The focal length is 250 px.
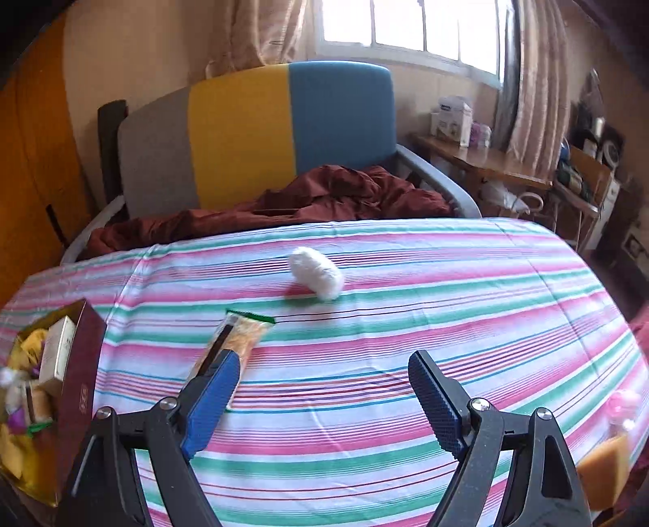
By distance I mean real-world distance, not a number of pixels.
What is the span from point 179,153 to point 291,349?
88.1cm

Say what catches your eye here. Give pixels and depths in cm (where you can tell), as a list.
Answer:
- white fluffy roll (316, 277): 29.8 cm
- snack packet (239, 340): 23.9 cm
- chair (252, 130): 73.4 cm
- box (77, 373)
- striped cloth (406, 324): 27.6 cm
- maroon blanket (308, 203): 52.5 cm

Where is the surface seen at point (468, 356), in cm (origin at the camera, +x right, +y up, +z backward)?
(16.4, -8.4, -23.7)

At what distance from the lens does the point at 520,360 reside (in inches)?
8.70

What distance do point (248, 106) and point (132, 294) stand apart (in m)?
0.729

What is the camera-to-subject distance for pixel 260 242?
400 millimetres

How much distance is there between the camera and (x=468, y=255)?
1.190 ft

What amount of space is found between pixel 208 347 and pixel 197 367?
2.6cm

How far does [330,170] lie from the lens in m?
0.560

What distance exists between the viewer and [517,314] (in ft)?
0.887

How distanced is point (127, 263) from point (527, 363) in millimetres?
670

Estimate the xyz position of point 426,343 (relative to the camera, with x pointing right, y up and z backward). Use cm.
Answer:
(11.5, -6.9, -25.5)

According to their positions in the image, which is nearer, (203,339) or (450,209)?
(203,339)

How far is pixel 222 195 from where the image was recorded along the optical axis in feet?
2.797

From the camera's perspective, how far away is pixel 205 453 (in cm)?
17.2

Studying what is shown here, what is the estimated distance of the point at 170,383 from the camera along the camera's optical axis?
0.221 metres

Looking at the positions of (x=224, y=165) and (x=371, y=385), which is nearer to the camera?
(x=371, y=385)

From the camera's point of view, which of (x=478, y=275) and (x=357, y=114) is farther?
(x=357, y=114)
